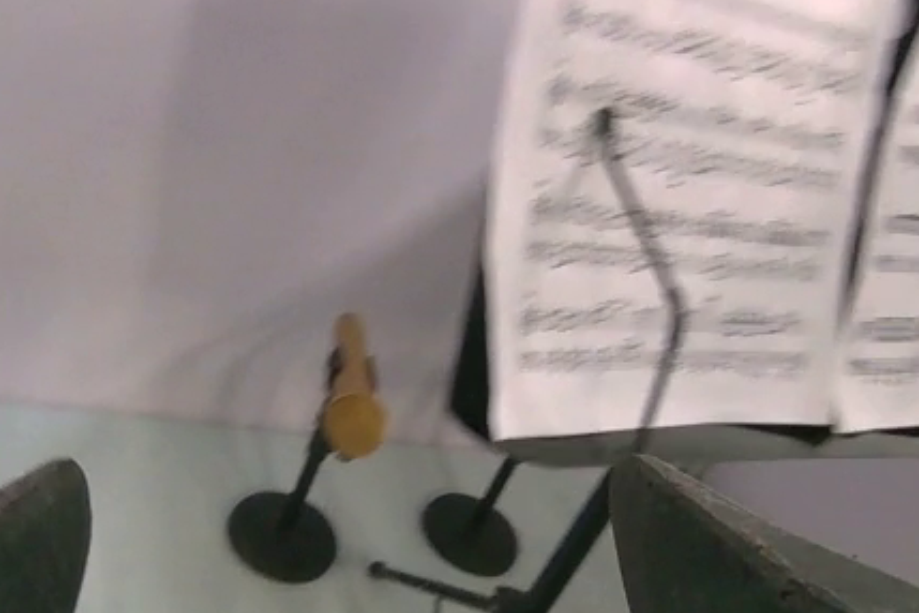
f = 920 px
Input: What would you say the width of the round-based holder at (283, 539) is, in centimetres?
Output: 11.3 centimetres.
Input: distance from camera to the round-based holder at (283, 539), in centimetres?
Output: 90.9 centimetres.
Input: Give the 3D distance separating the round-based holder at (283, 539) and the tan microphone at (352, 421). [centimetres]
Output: 25.7 centimetres.
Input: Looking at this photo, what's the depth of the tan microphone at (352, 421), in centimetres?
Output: 69.8 centimetres.
